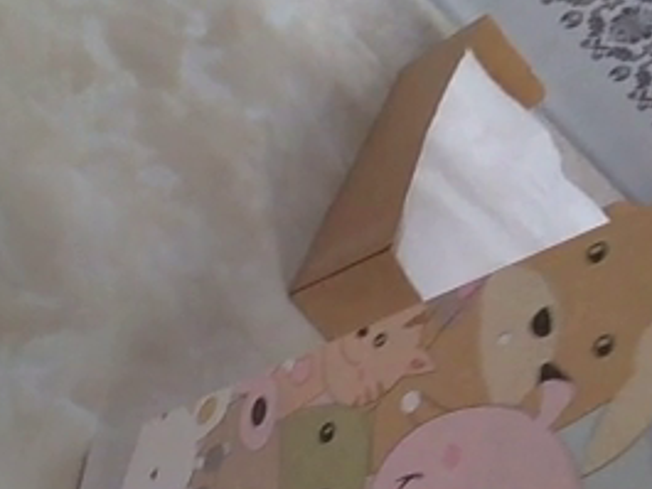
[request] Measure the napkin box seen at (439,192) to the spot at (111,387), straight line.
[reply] Measured point to point, the napkin box seen at (439,192) and the spot at (111,387) are 19.5 centimeters apart.
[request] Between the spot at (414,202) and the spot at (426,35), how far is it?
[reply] From the spot at (426,35) to the spot at (414,202) it is 19.3 centimeters.
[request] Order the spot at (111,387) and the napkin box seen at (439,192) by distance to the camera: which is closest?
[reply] Out of the spot at (111,387) and the napkin box seen at (439,192), closest to the camera is the spot at (111,387).
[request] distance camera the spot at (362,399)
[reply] The photo places the spot at (362,399) at a depth of 23.0 centimeters.
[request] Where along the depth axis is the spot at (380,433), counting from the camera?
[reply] The camera is separated from the spot at (380,433) by 22.0 centimeters.
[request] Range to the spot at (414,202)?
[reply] The camera is separated from the spot at (414,202) by 44.5 centimeters.
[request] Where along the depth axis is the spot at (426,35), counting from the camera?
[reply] The depth at the spot at (426,35) is 60.4 centimeters.
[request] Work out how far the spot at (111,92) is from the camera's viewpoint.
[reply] In this image, the depth of the spot at (111,92) is roughly 39.6 centimeters.
